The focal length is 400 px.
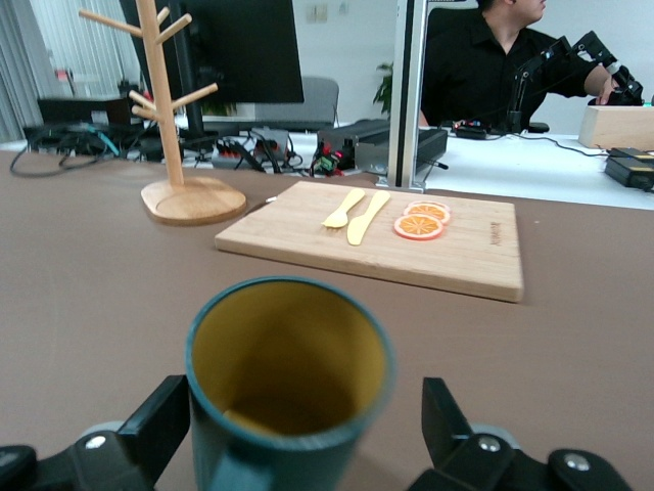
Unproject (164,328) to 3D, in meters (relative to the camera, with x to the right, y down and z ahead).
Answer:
(-0.140, 0.066, 0.331)

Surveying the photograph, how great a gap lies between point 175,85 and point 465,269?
37.03 inches

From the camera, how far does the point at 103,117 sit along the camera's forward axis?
1054 mm

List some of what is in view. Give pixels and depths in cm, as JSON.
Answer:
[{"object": "cup", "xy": [291, 349], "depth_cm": 20.5}]

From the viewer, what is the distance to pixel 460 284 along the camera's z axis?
1.228ft

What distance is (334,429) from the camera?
0.21 metres

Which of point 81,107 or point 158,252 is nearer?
point 158,252

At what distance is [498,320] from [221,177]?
1.904 feet

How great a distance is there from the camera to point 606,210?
571mm

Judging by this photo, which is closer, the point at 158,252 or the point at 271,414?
the point at 271,414

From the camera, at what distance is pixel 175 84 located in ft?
3.34

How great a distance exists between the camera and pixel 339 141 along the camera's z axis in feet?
2.89

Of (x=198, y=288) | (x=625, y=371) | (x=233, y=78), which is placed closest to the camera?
(x=625, y=371)

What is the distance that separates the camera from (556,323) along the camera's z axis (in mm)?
332

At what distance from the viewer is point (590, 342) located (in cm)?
31.0

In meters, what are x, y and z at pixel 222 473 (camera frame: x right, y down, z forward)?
(-0.038, 0.079, 0.139)

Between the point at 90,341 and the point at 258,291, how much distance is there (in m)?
0.22

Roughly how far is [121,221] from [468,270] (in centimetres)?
46.6
